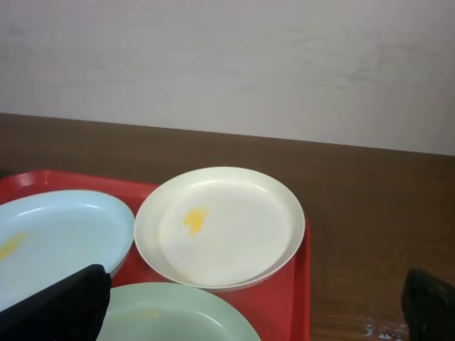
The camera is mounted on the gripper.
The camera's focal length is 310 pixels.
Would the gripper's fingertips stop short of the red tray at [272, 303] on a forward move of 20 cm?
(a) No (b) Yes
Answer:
a
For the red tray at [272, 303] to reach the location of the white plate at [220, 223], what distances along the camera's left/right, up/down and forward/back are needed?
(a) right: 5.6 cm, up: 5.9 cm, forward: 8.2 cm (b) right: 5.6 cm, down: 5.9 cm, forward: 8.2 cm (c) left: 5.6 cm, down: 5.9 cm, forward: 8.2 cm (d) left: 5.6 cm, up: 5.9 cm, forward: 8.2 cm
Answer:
d
